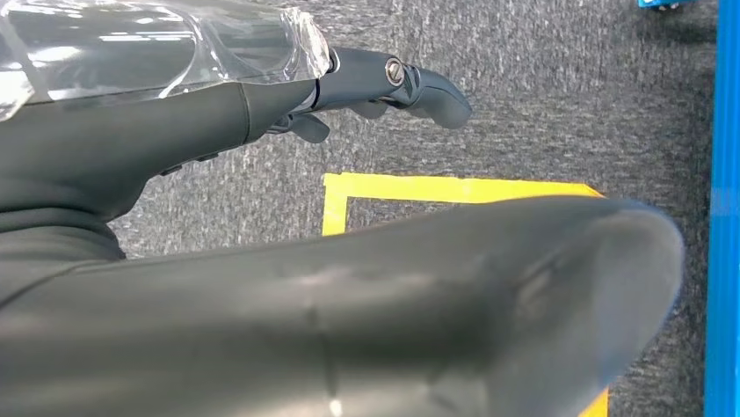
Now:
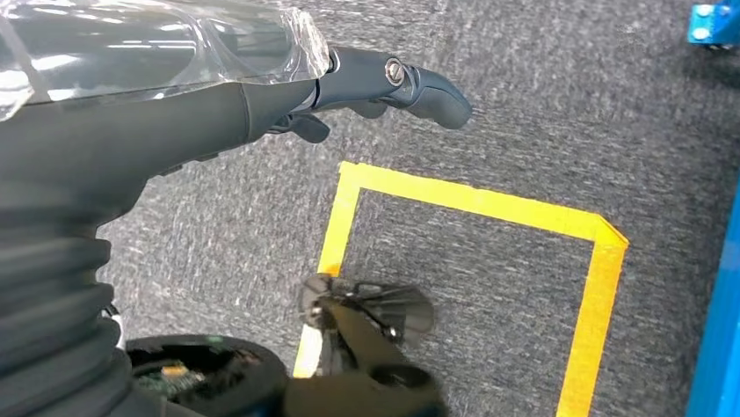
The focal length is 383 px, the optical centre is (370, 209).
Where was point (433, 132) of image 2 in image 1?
[410, 130]
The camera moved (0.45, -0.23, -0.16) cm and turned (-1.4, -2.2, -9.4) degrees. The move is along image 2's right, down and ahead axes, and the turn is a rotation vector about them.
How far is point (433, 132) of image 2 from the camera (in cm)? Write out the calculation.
Match in image 1: (410, 130)
Lens distortion: small
With the camera's turn undone = (410, 130) rotated by (1.4, 2.2, 9.4) degrees = (438, 129)
Shift in x = 438 - 433 = 5 px, too small to triangulate
Estimated depth ≈ 33.3 cm
